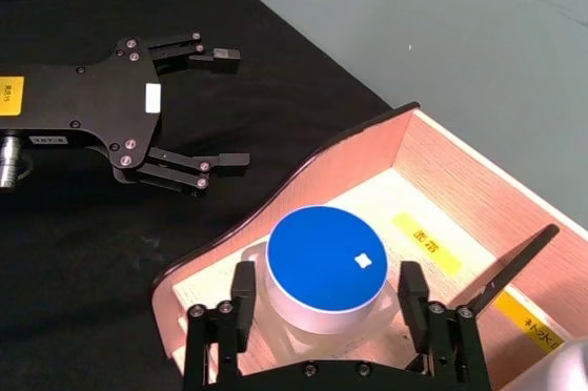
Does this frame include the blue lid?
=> Yes
